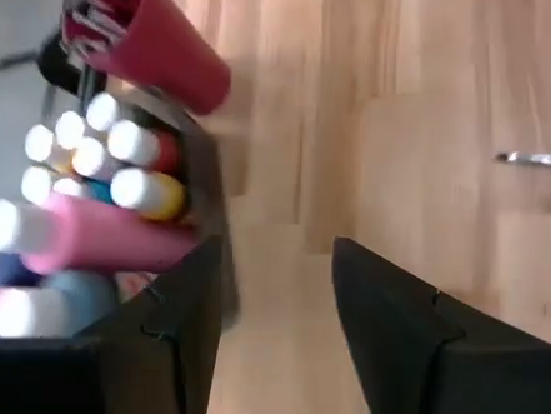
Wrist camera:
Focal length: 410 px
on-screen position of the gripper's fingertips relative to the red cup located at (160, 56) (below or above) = below
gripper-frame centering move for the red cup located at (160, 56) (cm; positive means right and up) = (-7.1, 4.8)
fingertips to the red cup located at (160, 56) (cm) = 22.3
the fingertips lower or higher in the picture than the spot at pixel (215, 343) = higher
